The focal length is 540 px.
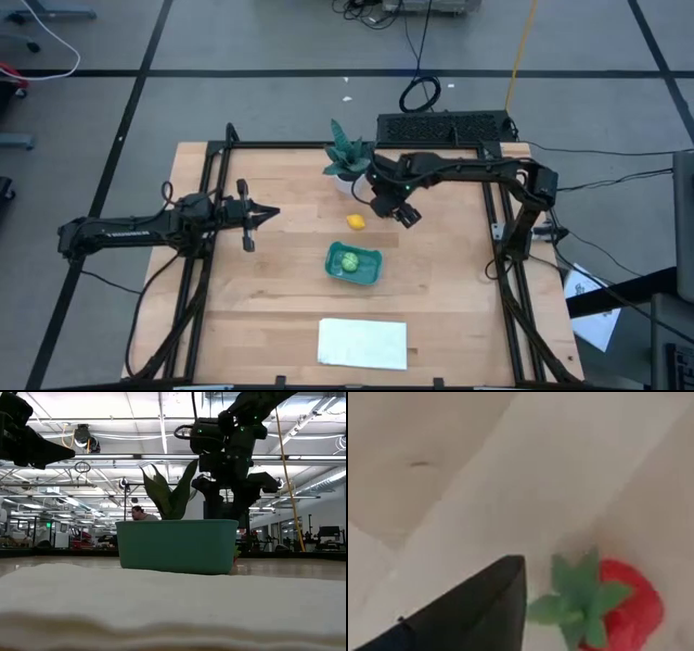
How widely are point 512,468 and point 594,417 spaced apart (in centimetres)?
3.2

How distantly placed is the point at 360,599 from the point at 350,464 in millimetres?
44

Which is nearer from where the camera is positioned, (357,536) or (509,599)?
(509,599)

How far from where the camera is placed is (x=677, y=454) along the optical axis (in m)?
0.18

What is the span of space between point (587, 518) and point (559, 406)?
0.126 ft

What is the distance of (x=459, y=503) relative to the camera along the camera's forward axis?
0.18 metres

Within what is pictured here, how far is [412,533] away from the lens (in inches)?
7.17

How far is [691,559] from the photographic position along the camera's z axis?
185 millimetres

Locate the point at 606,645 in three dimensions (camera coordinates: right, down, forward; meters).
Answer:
(0.025, 0.036, 0.159)

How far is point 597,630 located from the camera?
157 mm

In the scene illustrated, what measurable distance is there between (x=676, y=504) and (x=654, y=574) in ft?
0.08

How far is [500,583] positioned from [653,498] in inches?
4.11

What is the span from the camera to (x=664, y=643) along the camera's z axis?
19.1 cm

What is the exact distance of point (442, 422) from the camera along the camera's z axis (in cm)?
17.6

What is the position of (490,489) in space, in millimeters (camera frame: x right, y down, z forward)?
(-9, -11, 180)

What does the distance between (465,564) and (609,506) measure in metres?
0.05

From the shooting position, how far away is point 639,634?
0.17 metres

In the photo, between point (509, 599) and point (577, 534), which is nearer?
point (509, 599)

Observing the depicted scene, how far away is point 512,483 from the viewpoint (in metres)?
0.18

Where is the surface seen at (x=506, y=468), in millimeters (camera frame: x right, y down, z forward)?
(-4, -18, 179)
